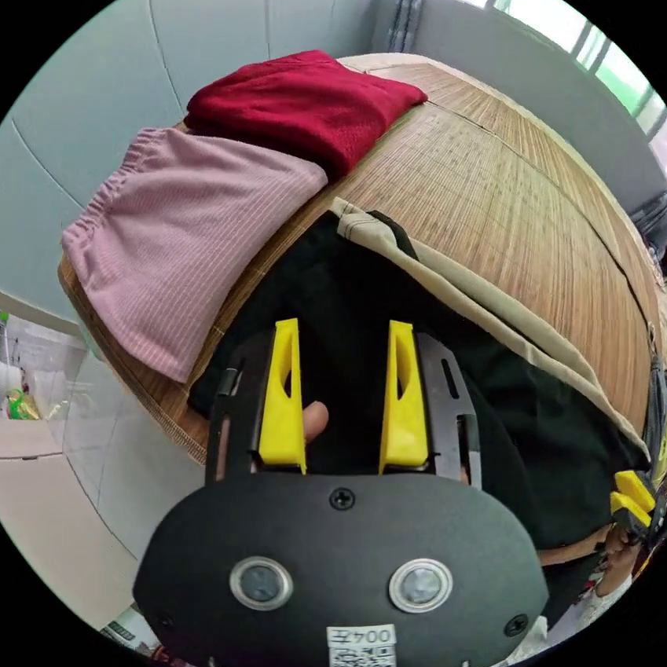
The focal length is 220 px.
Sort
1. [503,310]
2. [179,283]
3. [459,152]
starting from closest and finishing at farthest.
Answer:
[179,283] < [503,310] < [459,152]

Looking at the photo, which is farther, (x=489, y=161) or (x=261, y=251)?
(x=489, y=161)

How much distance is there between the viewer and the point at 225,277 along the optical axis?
184 millimetres

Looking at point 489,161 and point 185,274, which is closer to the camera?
point 185,274

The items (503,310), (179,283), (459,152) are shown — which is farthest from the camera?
(459,152)

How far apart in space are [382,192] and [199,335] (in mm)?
283

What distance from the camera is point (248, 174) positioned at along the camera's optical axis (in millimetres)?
202

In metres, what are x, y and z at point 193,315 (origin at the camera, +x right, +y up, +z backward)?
(-0.124, 0.015, -0.174)

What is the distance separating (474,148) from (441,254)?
35.7 cm

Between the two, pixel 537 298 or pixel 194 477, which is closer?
pixel 194 477

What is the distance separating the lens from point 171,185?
0.581 feet

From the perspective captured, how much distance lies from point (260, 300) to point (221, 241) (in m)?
0.069

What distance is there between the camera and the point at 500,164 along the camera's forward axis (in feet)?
0.998

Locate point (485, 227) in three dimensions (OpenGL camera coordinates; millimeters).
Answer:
(227, 158, -259)

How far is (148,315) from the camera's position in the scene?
0.160 meters

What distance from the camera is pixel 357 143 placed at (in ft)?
0.778

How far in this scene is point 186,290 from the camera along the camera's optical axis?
0.556 feet

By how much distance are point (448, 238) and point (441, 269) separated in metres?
0.066

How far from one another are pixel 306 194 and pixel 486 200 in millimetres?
296

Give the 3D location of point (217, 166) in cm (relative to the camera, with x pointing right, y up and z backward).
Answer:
(-14.5, 20.0, -20.2)

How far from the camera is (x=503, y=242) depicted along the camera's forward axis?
10.08 inches

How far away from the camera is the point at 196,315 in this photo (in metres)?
0.176

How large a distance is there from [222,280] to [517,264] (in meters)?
0.385
